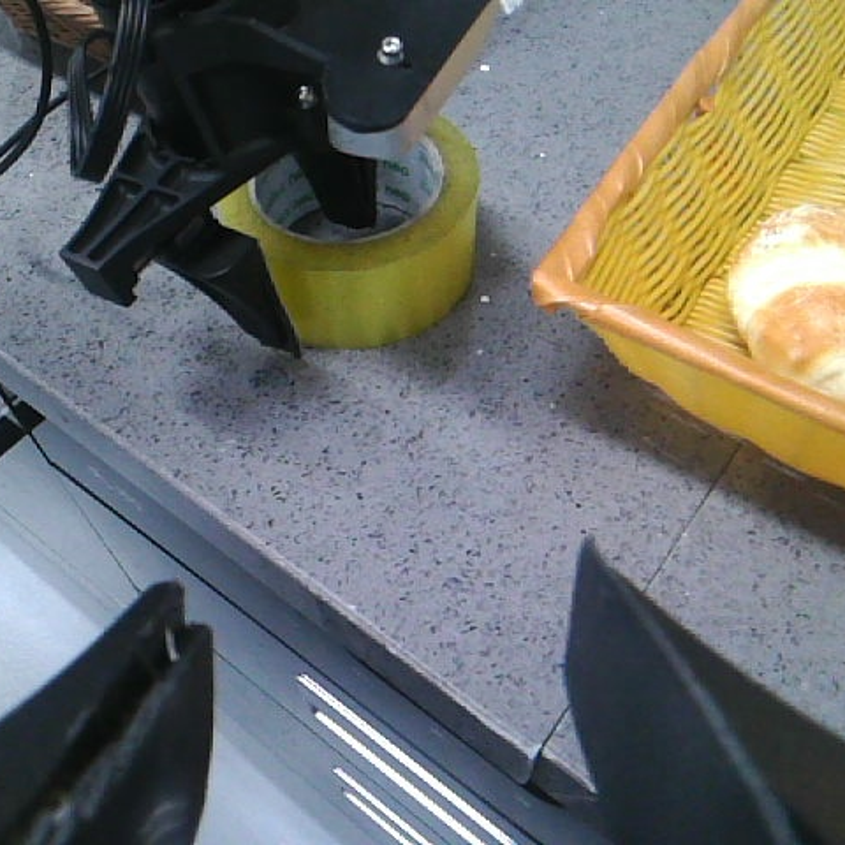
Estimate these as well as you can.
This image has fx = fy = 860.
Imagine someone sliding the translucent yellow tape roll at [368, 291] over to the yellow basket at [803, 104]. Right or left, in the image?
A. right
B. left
A.
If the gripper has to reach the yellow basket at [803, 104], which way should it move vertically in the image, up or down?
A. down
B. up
B.
